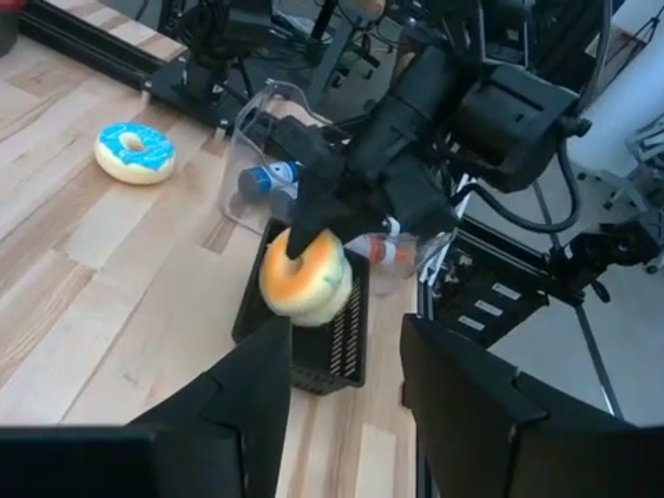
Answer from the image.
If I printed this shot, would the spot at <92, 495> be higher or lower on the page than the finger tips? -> lower
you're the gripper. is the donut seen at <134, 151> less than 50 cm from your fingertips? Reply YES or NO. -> YES
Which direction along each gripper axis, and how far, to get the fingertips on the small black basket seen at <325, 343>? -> 0.2 cm to the right, then 16.9 cm down, then 27.2 cm forward
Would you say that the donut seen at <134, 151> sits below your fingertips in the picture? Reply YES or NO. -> NO
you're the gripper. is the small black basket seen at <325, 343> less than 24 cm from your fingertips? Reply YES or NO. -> NO
